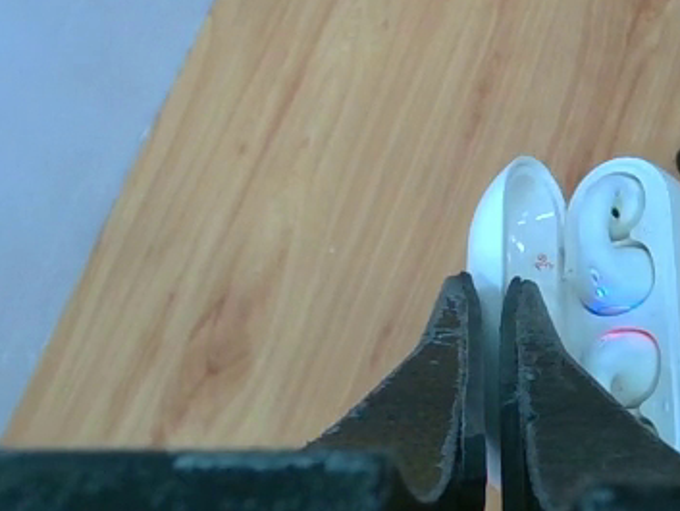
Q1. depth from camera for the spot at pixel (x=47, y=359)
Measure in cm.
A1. 61.2

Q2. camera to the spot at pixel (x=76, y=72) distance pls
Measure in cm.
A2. 58.2

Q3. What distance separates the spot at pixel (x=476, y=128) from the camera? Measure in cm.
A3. 45.8

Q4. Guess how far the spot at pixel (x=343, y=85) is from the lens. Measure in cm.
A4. 52.9

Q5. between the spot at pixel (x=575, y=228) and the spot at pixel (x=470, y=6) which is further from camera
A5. spot at pixel (x=470, y=6)

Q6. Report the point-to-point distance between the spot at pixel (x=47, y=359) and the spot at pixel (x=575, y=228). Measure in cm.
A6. 51.9

